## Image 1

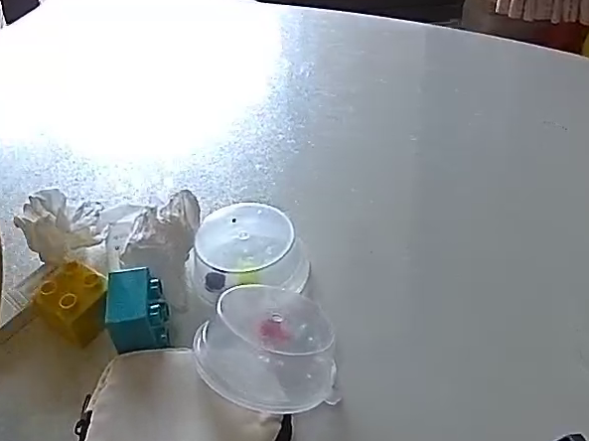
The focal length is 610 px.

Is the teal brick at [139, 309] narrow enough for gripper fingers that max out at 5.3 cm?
Yes.
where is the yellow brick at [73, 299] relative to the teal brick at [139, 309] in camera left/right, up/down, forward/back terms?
Left by 3.6 cm, up by 0.3 cm and forward by 1.8 cm.
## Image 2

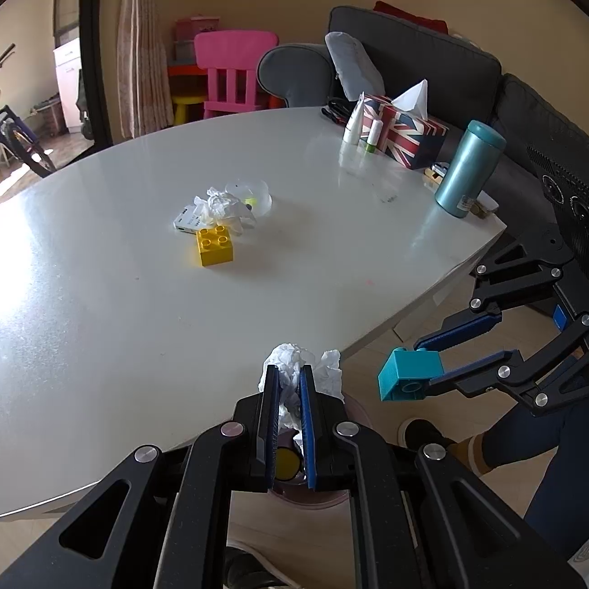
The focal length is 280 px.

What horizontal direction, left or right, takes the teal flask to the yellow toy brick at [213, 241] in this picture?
Left.
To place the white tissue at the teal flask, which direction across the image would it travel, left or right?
Right.
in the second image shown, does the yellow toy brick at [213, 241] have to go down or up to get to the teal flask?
Up.
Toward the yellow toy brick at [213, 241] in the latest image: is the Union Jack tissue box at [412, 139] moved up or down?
Down.
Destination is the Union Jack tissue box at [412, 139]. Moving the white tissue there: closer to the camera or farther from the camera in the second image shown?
Farther.
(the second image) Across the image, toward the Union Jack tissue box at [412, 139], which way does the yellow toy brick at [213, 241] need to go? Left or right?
Right.
